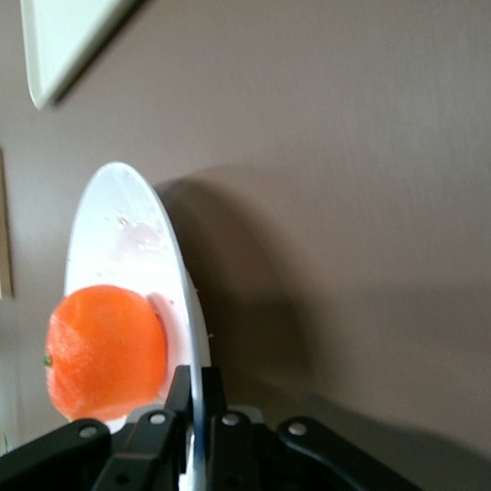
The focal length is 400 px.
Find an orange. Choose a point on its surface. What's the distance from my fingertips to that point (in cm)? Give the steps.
Where the fingertips would meet: pixel (202, 391), depth ≈ 16.4 cm
Orange: pixel (106, 345), depth ≈ 19.2 cm
Ahead = object depth − fingertip depth = 19.2 − 16.4 = 2.8 cm
Right of the fingertips ≈ -4.8 cm
Down from the fingertips ≈ -1.2 cm
Distance = √(ahead² + right² + down²) = √(2.8² + (-4.8)² + (-1.2)²) = 5.7 cm
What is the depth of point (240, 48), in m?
0.18
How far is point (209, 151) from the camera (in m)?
0.20
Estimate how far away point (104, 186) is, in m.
0.23
